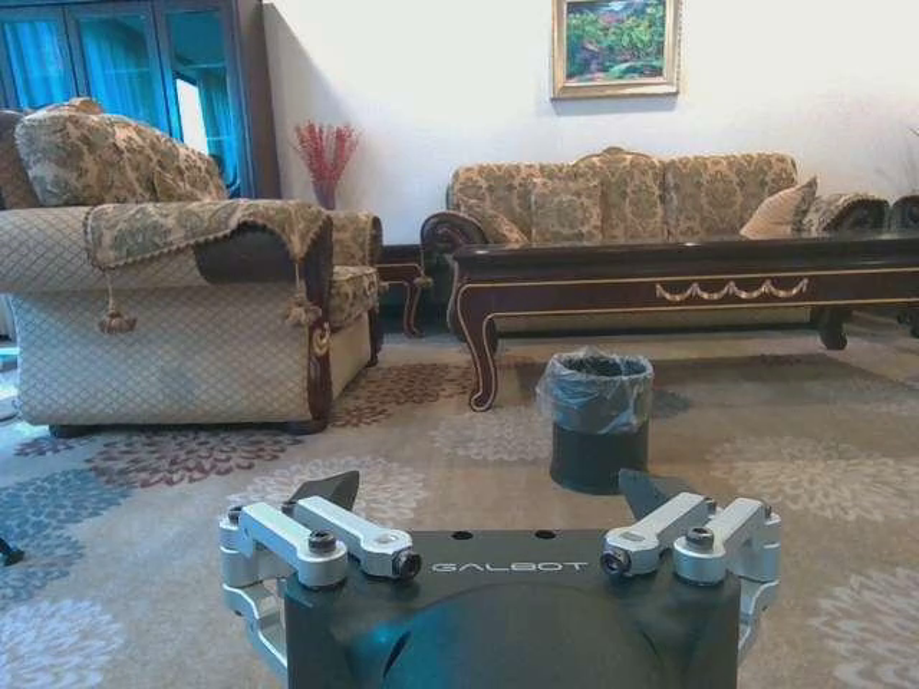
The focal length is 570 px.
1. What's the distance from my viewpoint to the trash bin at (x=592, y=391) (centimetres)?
118.4 cm.
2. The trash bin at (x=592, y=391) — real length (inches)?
13.7 in.
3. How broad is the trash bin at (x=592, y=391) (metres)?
0.209 m.
